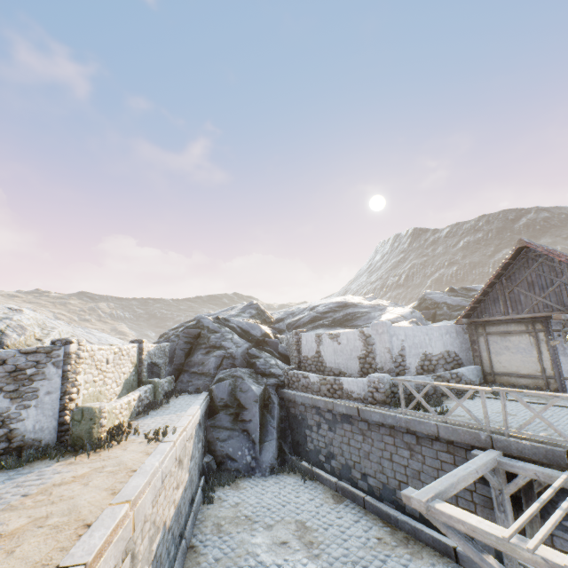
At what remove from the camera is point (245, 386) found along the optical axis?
15203 millimetres

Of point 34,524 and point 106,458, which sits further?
point 106,458

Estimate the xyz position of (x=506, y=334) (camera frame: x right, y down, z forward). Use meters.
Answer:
(9.58, 2.16, 12.23)

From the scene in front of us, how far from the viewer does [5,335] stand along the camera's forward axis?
13.8 metres

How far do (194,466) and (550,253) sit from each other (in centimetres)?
1554

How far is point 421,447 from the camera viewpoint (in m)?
8.97

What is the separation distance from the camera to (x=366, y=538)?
8.59 meters

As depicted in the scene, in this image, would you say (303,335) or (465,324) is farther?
(303,335)

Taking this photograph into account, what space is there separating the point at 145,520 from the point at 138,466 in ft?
4.62

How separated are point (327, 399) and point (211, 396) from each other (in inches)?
261

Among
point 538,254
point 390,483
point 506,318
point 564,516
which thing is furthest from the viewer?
point 506,318

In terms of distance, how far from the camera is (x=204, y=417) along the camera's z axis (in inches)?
543

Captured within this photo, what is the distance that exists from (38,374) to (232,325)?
469 inches

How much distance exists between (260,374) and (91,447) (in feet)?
30.6

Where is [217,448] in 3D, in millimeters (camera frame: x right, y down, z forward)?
(-3179, 7916, 13656)

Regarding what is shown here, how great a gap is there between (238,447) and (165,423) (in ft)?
15.7

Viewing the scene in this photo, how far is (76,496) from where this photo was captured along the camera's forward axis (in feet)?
18.2

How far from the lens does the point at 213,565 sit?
791 cm

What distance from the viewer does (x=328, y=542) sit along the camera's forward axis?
8500 millimetres

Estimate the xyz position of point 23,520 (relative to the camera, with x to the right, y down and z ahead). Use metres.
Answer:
(-4.47, 4.06, 4.87)

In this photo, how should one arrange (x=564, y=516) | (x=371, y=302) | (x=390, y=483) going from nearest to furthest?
(x=564, y=516), (x=390, y=483), (x=371, y=302)

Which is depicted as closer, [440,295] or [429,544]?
[429,544]

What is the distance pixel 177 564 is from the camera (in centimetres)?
765
